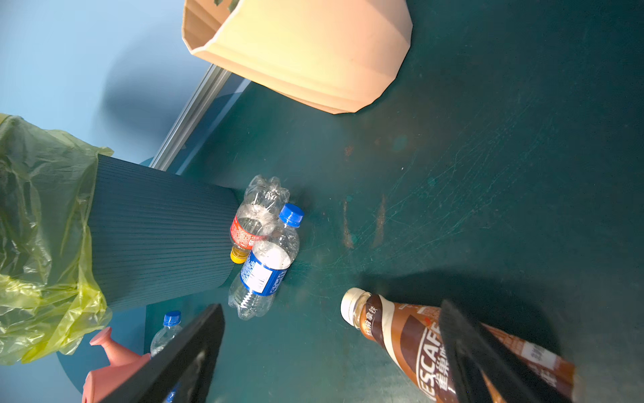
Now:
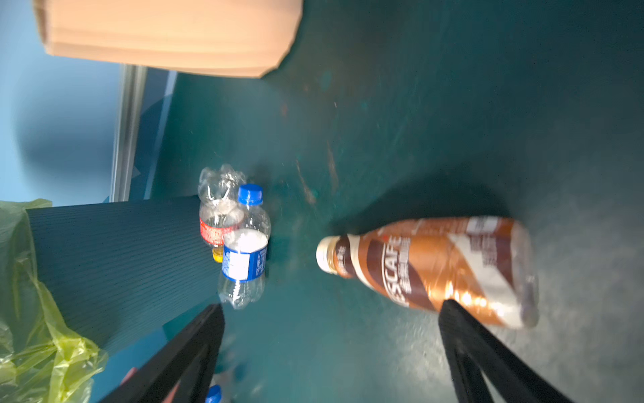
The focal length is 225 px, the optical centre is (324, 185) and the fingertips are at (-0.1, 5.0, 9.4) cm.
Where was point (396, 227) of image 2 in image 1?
[440, 314]
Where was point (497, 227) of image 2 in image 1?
[556, 365]
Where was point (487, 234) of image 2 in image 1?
[545, 368]
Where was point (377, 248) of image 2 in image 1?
[416, 327]
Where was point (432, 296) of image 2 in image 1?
out of view
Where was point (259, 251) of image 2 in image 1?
[281, 270]
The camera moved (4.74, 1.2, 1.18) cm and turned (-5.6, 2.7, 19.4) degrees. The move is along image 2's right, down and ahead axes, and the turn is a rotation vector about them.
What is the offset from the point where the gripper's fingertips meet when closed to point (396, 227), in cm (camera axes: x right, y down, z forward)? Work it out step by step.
Match in image 1: (440, 314)
Lens distortion: small
Without the rotation = (440, 314) rotated by (5.6, -2.7, -19.4) degrees = (453, 244)
Disparity in x = 453 − 396 = 57 px
Pixels from centre = 453 − 324 = 129 px
Depth = (focal length × move right − pixels from centre × move ahead) / disparity = (225 × 4.74 − 129 × 1.18) / 57 = (1066.5 − 152.22) / 57 = 914.28 / 57 = 16.0 cm
Right of the camera ≈ 5.2 cm
Down from the camera ≈ 2.8 cm
Offset = (right, down, depth) − fingertips = (5.2, 2.8, 16.0) − (-0.1, 5.0, 9.4) = (5.3, -2.2, 6.6) cm
Is that point where the fingertips would close? no
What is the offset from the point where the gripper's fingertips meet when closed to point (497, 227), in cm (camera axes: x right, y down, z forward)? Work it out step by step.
Match in image 1: (556, 365)
Lens distortion: small
Without the rotation = (556, 365) rotated by (5.6, -2.7, -19.4) degrees = (562, 250)
Disparity in x = 562 − 497 = 65 px
Pixels from centre = 562 − 324 = 238 px
Depth = (focal length × move right − pixels from centre × move ahead) / disparity = (225 × 4.74 − 238 × 1.18) / 65 = (1066.5 − 280.84) / 65 = 785.66 / 65 = 12.1 cm
Right of the camera = (x − centre x) × depth / focal length = (497 − 324) × 12.1 / 225 = 9.3 cm
Down from the camera = (y − centre y) × depth / focal length = (227 − 185) × 12.1 / 225 = 2.3 cm
Offset = (right, down, depth) − fingertips = (9.3, 2.3, 12.1) − (-0.1, 5.0, 9.4) = (9.4, -2.7, 2.7) cm
Is that point where the fingertips would close? no
